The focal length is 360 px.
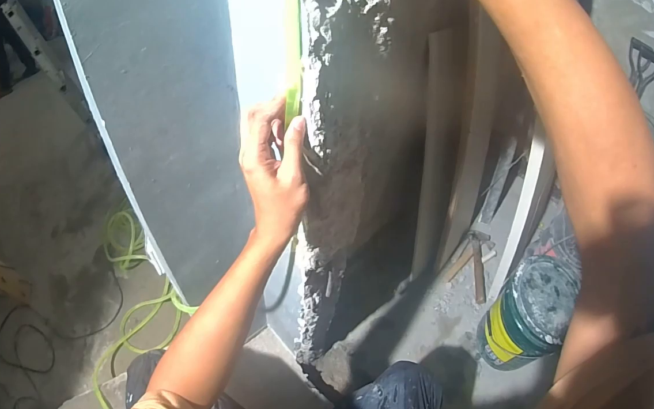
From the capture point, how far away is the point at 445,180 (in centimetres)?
99.0

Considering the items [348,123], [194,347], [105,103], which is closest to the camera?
[105,103]

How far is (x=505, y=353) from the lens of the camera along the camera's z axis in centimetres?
91.7

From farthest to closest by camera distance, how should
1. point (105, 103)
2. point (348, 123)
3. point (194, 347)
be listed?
point (348, 123)
point (194, 347)
point (105, 103)

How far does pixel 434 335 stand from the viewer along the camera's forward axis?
1.11m

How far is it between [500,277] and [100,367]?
142.0 centimetres

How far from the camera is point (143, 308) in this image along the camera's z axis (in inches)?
45.61

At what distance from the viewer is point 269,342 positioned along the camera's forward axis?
3.329 ft

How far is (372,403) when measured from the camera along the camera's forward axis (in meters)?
0.63

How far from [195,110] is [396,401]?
0.63 m

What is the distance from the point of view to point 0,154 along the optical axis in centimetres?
150.7

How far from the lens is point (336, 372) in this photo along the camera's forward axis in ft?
3.46

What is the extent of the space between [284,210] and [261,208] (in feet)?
0.10

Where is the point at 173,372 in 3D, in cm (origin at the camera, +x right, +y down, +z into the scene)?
(-18.0, 20.9, 36.9)

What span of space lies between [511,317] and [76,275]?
1.64 meters

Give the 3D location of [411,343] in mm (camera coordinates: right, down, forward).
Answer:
(294, 455, 1093)

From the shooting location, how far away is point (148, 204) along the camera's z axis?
1.495 ft

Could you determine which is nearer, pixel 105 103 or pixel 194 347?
pixel 105 103

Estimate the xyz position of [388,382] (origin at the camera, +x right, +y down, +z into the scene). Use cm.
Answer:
(13.8, 36.2, 65.7)

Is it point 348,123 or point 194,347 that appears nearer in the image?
point 194,347

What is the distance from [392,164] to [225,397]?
70.7 centimetres

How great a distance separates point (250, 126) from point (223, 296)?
0.651 feet

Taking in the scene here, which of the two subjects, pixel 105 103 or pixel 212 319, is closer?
pixel 105 103
